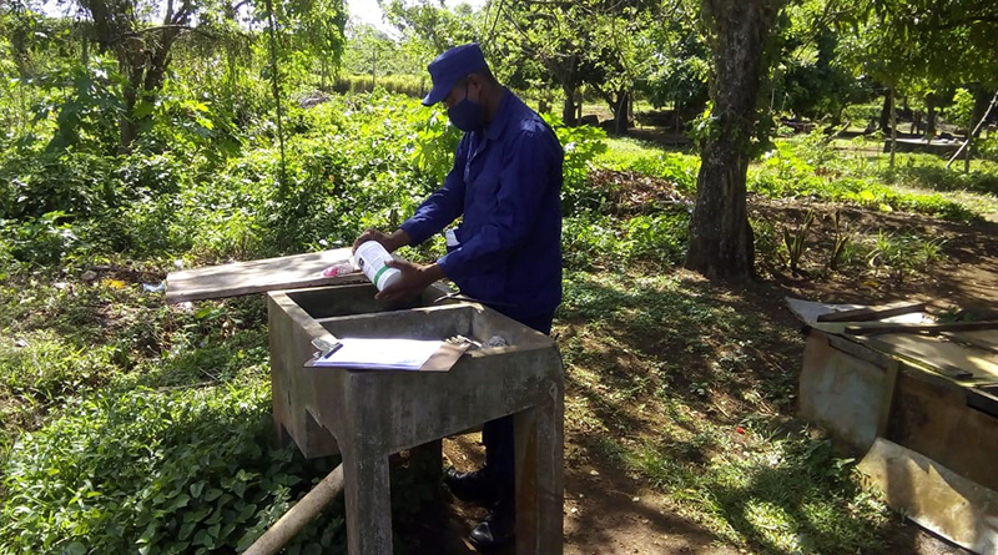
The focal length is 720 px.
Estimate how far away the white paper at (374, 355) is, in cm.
203.1
